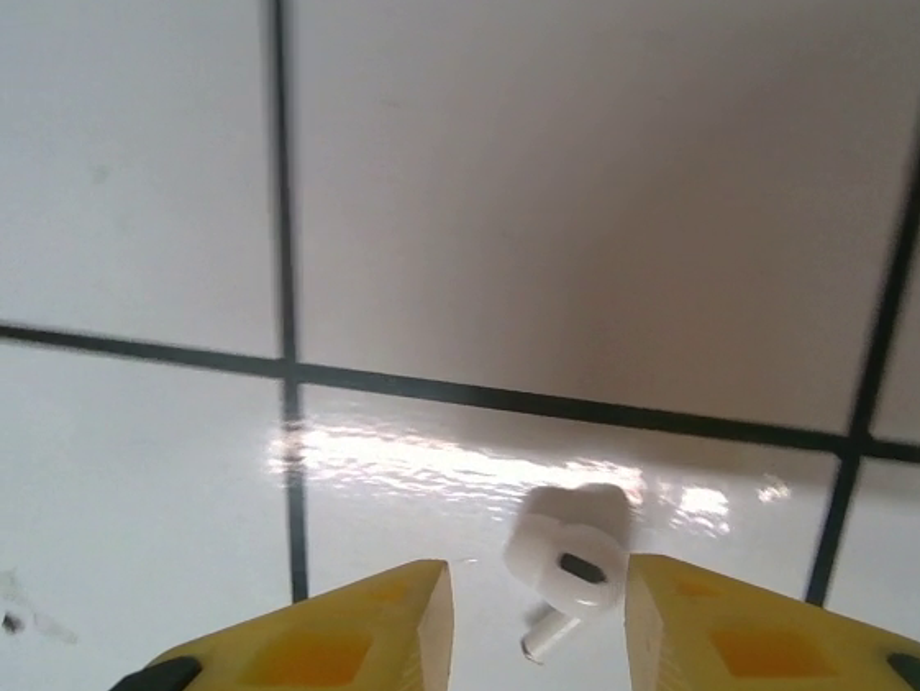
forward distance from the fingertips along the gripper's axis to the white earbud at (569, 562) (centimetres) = 1.6
